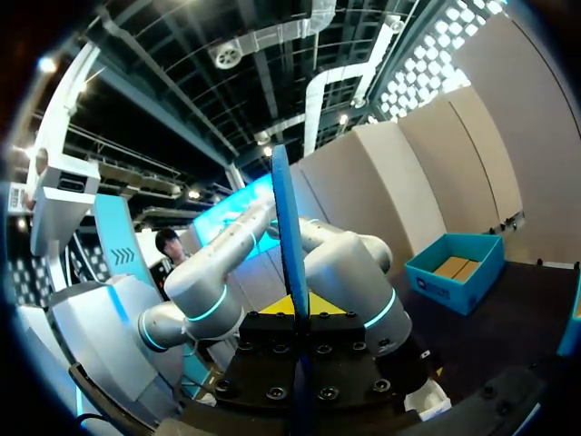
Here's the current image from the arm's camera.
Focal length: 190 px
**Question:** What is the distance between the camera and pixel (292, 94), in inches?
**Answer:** 208.2 in, roughly.

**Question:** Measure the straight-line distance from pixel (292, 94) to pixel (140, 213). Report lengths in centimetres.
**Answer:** Roughly 668.6 cm in a straight line.

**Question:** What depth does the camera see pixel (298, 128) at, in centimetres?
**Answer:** It's 692.8 cm away.

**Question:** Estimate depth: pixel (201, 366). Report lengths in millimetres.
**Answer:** Depth: 1762 mm.

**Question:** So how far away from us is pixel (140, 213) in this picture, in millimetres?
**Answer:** 4936 mm, roughly.

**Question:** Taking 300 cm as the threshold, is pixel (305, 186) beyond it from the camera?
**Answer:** No

